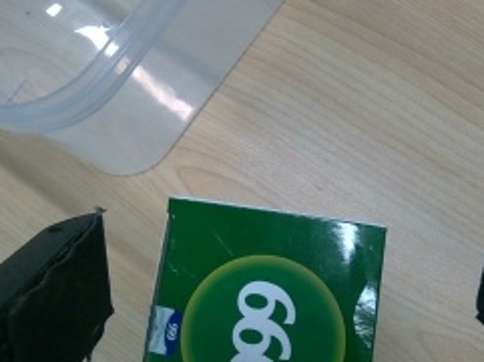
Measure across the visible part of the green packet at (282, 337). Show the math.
Physical size ≈ 7.3 cm
Edge pixels: (150, 321), (372, 349)
Apparent size = √((372 − 150)² + (349 − 321)²) = 224 px
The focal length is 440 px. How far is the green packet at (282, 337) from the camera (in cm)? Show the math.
Depth = focal length × physical size ÷ apparent size = 440 × 7.3 ÷ 224 = 14.3 cm
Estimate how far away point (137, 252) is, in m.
0.226
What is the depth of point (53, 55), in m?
0.246
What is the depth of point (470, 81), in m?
0.233
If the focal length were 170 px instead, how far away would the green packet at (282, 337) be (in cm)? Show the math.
Depth = focal length × physical size ÷ apparent size = 170 × 7.3 ÷ 224 = 5.5 cm
